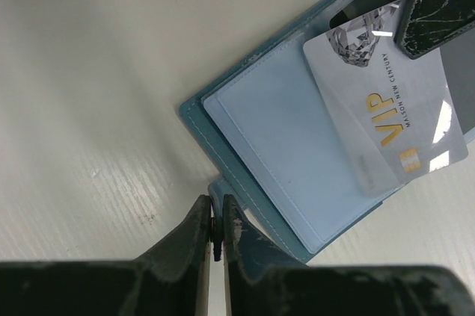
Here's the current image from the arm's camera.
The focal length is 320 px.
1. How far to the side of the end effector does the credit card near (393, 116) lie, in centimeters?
right 8.4 centimeters
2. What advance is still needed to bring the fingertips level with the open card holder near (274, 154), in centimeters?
2.2 centimeters
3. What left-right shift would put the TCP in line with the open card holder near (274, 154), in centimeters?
right 2.8 centimeters
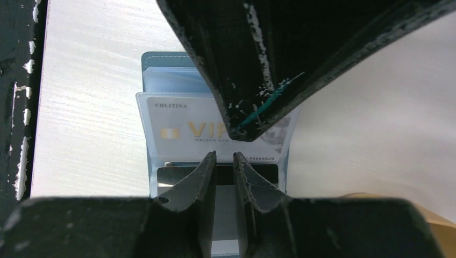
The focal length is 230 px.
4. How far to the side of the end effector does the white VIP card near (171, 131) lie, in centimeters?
left 3.0 centimeters
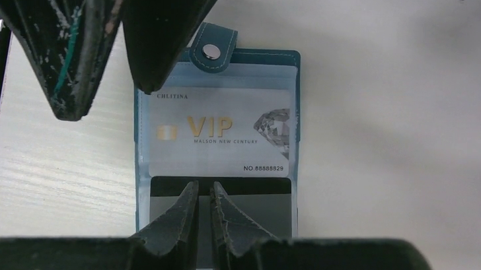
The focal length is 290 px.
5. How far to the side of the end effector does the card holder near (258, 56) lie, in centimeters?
right 3.4 centimeters
